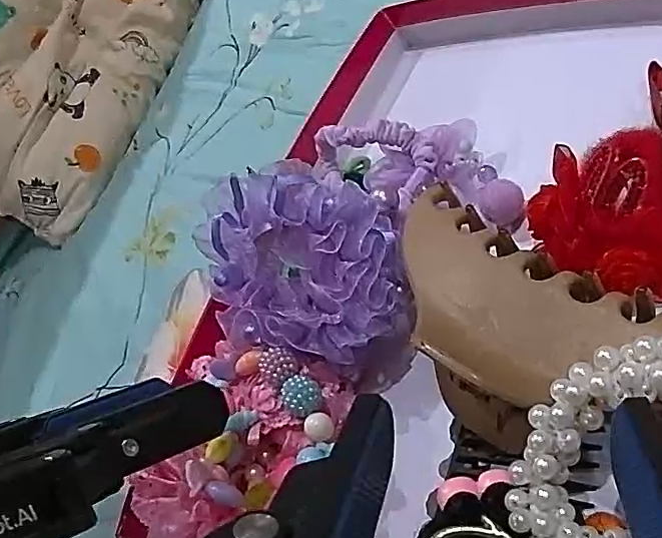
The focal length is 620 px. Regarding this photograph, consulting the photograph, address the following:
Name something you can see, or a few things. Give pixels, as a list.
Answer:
- pearl bracelet (619, 395)

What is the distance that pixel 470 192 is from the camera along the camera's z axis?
221 millimetres

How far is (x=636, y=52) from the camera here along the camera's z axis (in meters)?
0.220

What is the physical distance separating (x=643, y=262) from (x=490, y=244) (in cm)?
4.5

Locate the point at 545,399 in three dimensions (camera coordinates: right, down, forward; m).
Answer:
(0.050, 0.032, 0.139)

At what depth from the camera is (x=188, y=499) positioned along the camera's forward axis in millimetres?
197

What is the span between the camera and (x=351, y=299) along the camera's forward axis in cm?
20.2

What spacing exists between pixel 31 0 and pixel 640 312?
598 mm

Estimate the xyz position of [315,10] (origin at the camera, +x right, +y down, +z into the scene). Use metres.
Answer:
(-0.017, -0.177, 0.404)

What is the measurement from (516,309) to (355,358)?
72 millimetres

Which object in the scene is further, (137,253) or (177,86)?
(177,86)

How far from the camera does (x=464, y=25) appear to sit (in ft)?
0.944

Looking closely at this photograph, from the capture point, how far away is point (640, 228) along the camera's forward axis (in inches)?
6.43

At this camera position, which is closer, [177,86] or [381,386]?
[381,386]

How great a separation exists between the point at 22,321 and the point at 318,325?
0.396m

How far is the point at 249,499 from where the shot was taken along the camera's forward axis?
193 millimetres

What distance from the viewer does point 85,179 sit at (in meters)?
0.529

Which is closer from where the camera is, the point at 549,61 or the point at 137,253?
the point at 549,61
